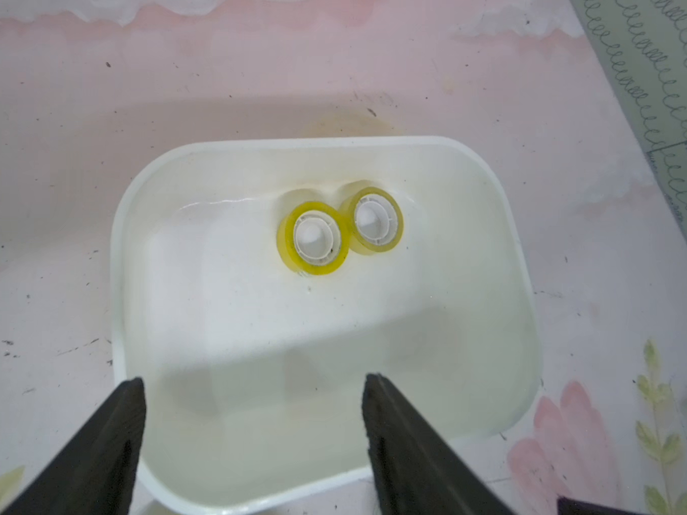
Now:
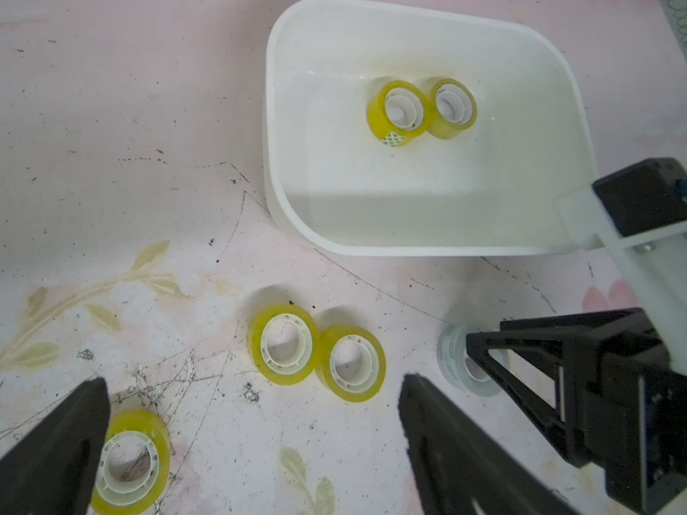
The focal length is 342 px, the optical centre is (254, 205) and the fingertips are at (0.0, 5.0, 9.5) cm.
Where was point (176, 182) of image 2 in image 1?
[32, 381]
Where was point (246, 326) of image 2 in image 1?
out of view
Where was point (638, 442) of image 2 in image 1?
out of view
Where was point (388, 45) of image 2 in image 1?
[289, 171]
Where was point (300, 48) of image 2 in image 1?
[178, 189]
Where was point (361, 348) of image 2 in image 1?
out of view
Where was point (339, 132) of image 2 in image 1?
[244, 270]
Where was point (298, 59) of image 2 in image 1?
[179, 197]
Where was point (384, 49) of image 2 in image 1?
[285, 174]
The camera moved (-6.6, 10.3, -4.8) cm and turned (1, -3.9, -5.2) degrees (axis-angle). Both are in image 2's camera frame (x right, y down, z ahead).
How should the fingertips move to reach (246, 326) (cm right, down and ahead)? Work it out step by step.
Match in image 1: out of view, so can't triangulate
Depth by eye: about 24.0 cm
Right of the camera: about -0.6 cm
Down from the camera: about 8.0 cm
Offset = (right, down, depth) - fingertips = (-0.6, 8.0, 24.0) - (0.0, 5.0, 9.5) = (-0.6, 3.0, 14.5) cm
Would the fingertips close on that exact spot? no
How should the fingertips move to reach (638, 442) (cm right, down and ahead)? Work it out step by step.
Match in image 1: out of view, so can't triangulate
Depth by eye: about 16.4 cm
Right of the camera: about 18.5 cm
Down from the camera: about 10.7 cm
Offset = (right, down, depth) - fingertips = (18.5, 10.7, 16.4) - (0.0, 5.0, 9.5) = (18.5, 5.7, 6.9) cm
Would the fingertips close on that exact spot? no
